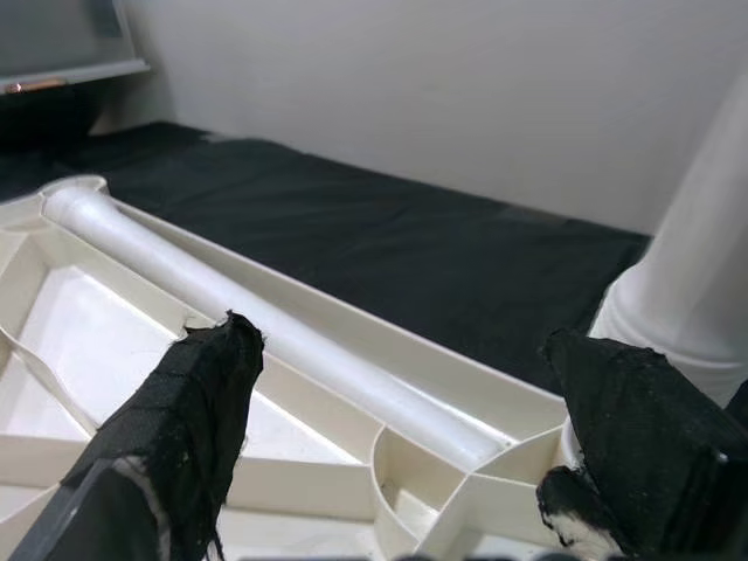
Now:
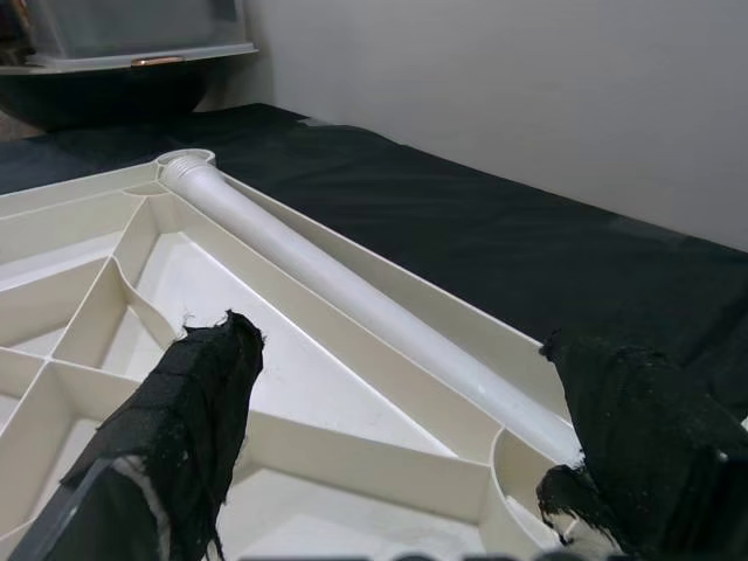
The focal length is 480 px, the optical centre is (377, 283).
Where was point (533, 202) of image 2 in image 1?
[432, 200]
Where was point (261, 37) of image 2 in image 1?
[153, 53]
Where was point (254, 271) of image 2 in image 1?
[149, 301]
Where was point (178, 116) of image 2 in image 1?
[69, 141]
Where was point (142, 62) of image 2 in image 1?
[18, 88]
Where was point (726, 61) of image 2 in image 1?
[580, 59]
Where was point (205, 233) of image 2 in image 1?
[96, 266]
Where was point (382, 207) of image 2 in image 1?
[285, 219]
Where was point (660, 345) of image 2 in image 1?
[543, 325]
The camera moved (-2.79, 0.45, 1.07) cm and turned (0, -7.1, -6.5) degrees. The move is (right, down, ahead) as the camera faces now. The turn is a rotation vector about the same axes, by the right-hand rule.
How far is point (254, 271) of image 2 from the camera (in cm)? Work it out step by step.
In image 1: (149, 301)
Lens distortion: small
With the camera's turn undone = (149, 301) rotated by (0, 7.1, 6.5) degrees = (218, 279)
Disparity in x = 218 - 254 = -36 px
Pixels from centre = 218 - 377 = -159 px
Depth = (focal length * move right - pixels from centre * move ahead) / disparity = (480 * (-2.79) - (-159) * 1.07) / (-36) = (-1339.2 - (-170.13)) / (-36) = -1169.07 / (-36) = 32.5 cm
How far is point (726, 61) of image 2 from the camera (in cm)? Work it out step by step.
In image 1: (580, 59)
Lens distortion: small
With the camera's turn undone = (580, 59) rotated by (0, 7.1, 6.5) degrees = (681, 74)
Disparity in x = 681 - 726 = -45 px
Pixels from centre = 681 - 377 = 304 px
Depth = (focal length * move right - pixels from centre * move ahead) / disparity = (480 * (-2.79) - 304 * 1.07) / (-45) = (-1339.2 - 325.28) / (-45) = -1664.48 / (-45) = 37.0 cm
